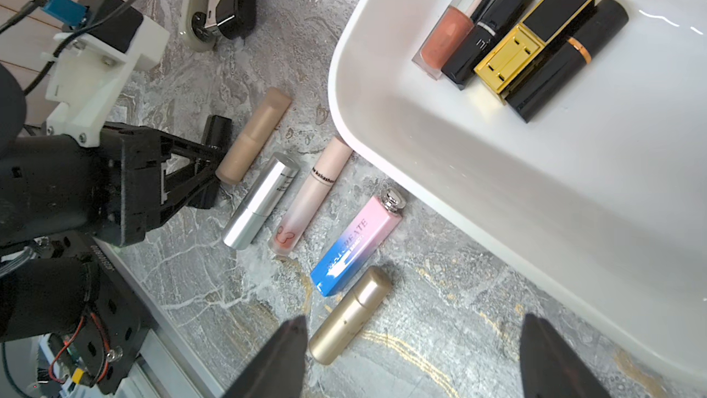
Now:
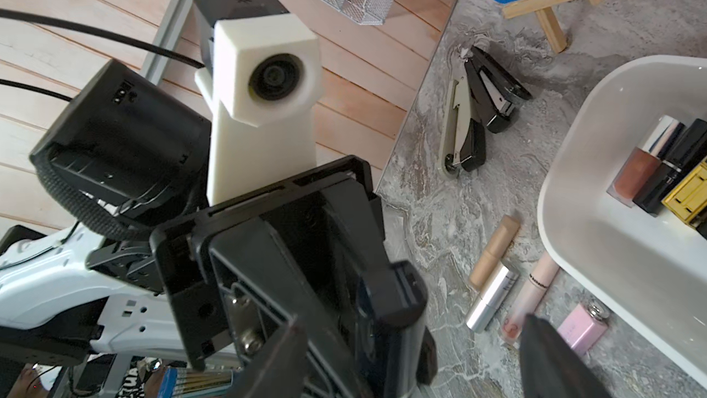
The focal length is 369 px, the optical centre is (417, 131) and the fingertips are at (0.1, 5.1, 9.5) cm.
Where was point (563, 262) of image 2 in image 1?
[362, 147]
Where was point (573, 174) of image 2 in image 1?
[374, 37]
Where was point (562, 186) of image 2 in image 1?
[360, 51]
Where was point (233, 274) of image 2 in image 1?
out of view
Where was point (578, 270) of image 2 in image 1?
[379, 154]
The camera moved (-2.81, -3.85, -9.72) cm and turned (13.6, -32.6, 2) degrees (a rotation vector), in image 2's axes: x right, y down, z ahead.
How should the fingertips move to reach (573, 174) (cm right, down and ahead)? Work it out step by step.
Match in image 1: (374, 37)
Lens distortion: small, but non-square pixels can throw off triangulation
Estimated depth: about 31.7 cm
Right of the camera: about 13.4 cm
Down from the camera: about 3.5 cm
From the fingertips = (right, down, depth) - fingertips = (13.4, 3.5, 31.7) - (0.1, 5.1, 9.5) = (13.3, -1.6, 22.2) cm
Between the fingers? no
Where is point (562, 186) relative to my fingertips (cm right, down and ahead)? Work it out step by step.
Match in image 1: (360, 51)
Lens distortion: small, but non-square pixels can throw off triangulation
Estimated depth: about 31.6 cm
Right of the camera: about 12.4 cm
Down from the camera: about 4.4 cm
From the fingertips = (right, down, depth) - fingertips = (12.4, 4.4, 31.6) - (0.1, 5.1, 9.5) = (12.3, -0.7, 22.1) cm
Between the fingers? no
